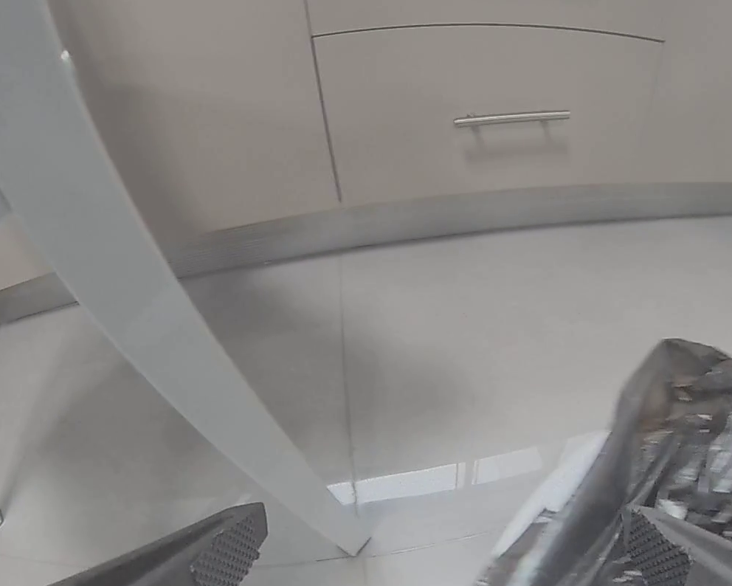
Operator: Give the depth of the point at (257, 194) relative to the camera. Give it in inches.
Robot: About 20.2 in from the camera.
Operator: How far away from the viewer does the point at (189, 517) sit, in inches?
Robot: Close to 14.1 in.
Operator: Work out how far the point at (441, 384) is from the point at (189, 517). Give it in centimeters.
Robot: Just about 31.7 cm.
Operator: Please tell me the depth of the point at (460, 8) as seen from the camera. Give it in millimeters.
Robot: I'd say 365 mm.
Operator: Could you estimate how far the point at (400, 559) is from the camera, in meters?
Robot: Maybe 0.291 m.
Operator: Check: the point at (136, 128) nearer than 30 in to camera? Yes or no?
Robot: yes
